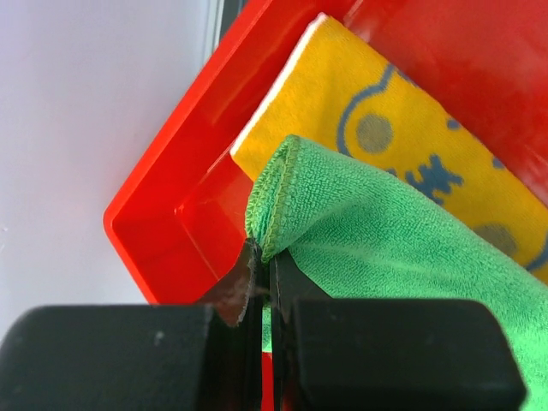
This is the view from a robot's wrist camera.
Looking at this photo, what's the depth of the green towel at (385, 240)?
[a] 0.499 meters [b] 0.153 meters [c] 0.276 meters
[b]
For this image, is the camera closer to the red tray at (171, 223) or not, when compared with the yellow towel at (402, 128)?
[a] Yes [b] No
[b]
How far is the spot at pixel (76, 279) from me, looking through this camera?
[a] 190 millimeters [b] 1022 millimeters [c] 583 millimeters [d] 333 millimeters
[d]
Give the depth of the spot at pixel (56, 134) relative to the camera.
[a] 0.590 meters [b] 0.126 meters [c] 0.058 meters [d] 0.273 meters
[d]
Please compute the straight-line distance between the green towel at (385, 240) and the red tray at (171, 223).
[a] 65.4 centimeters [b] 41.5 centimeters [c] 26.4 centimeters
[c]
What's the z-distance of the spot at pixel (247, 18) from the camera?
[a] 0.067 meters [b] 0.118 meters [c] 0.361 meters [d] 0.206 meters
[d]
